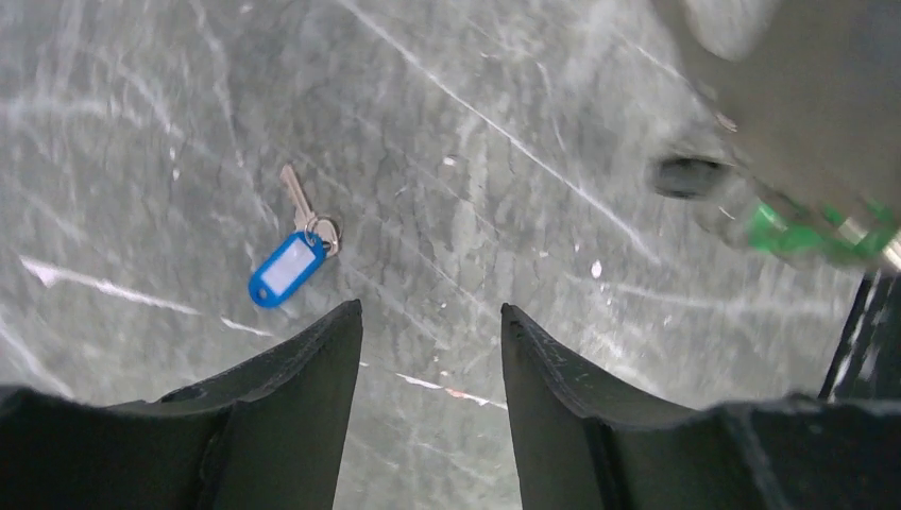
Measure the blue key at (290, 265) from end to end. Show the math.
Actual size: about 5.0 cm
Edge pixels: (254, 302), (318, 237)
Size in the image = sqrt((318 - 254)^2 + (302 - 237)^2) = 91 px
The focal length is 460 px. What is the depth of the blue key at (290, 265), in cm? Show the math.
Depth = focal length * actual size / size in the image = 460 * 5.0 / 91 = 25.3 cm
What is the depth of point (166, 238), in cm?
24.4
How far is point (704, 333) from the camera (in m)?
0.240
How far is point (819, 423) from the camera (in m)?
0.033
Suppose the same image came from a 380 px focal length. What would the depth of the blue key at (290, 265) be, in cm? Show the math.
Depth = focal length * actual size / size in the image = 380 * 5.0 / 91 = 20.9 cm
